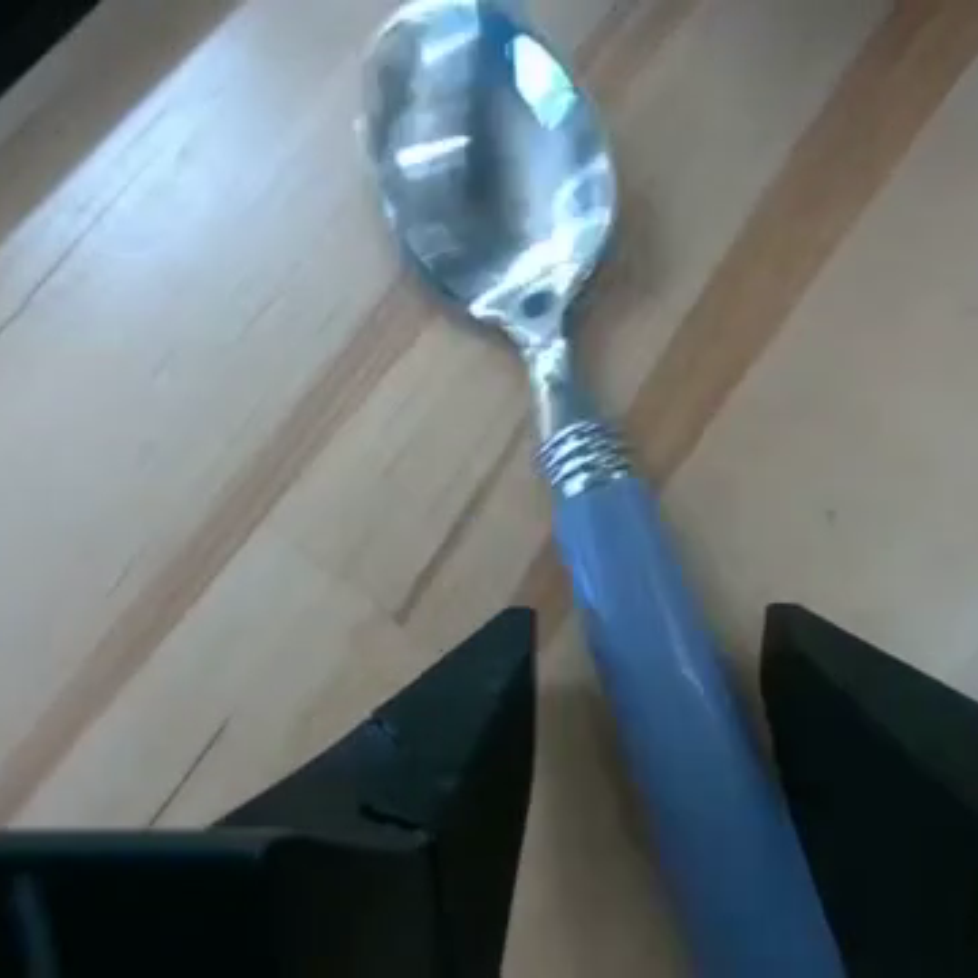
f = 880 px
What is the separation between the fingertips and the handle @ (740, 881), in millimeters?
About 30 mm from the handle @ (740, 881).
